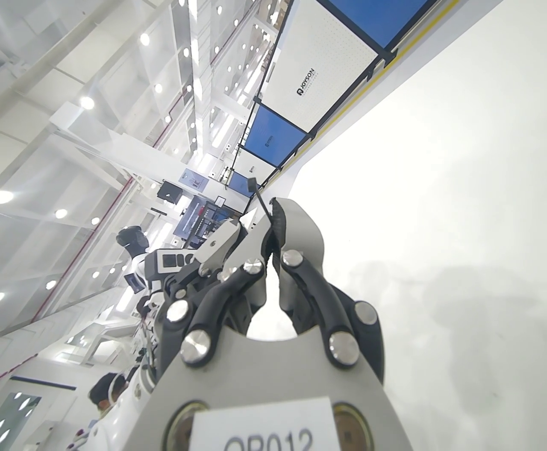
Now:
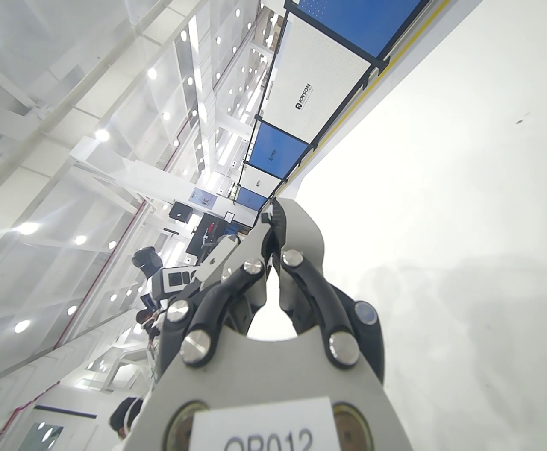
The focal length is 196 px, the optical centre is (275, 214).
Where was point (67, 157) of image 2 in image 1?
[47, 123]
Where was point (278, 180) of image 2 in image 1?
[273, 168]
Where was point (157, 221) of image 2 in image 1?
[144, 200]
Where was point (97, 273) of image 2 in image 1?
[78, 249]
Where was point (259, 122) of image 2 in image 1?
[257, 105]
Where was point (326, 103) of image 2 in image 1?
[328, 92]
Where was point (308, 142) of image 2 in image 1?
[307, 130]
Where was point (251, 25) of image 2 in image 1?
out of view
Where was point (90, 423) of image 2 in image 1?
[69, 394]
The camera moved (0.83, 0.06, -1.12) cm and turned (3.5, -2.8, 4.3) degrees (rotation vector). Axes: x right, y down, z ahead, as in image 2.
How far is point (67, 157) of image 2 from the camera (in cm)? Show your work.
Same point in image 1: (47, 123)
Lens distortion: too large to triangulate
Depth ≈ 326.2 cm
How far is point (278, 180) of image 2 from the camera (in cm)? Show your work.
Same point in image 1: (273, 168)
Lens distortion: small
Corrected for the turn = (273, 168) rotated by (-3.5, 2.8, -4.3) degrees = (280, 180)
Disparity in x = 280 − 278 = 2 px, too small to triangulate
Depth ≈ 401.4 cm
